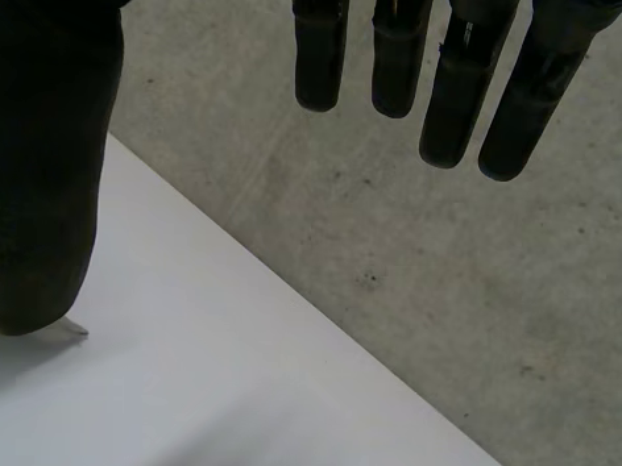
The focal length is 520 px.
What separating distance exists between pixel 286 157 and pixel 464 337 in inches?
12.25

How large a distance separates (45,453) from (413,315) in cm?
43.6

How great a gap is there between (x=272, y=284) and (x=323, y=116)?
0.713 feet

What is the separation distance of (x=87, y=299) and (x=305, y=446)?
8.56 inches

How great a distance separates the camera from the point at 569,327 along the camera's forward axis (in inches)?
21.91

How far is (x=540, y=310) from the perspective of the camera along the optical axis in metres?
0.567

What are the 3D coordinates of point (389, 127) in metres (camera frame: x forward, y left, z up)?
(0.619, -0.092, 0.124)

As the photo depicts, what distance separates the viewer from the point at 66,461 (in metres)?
0.282

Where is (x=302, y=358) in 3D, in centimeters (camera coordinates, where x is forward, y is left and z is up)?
(54.2, 0.9, -13.3)

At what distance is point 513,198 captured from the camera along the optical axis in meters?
0.572

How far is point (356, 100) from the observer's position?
0.632 metres

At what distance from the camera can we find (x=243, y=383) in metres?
0.448

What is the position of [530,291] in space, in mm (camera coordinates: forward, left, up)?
(570, -242, -65)

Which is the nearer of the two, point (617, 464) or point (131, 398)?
point (131, 398)

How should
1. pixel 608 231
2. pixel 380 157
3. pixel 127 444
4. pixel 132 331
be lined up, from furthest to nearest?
pixel 380 157, pixel 608 231, pixel 132 331, pixel 127 444

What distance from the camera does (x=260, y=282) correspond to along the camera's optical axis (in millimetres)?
635

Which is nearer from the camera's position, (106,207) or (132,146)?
(106,207)

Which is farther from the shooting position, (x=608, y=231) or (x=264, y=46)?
(x=264, y=46)

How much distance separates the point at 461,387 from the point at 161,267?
369 millimetres

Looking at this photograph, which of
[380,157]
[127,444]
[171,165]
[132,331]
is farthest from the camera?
[171,165]

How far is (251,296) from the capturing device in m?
0.592

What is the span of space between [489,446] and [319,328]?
243 mm

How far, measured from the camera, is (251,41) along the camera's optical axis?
0.681 meters
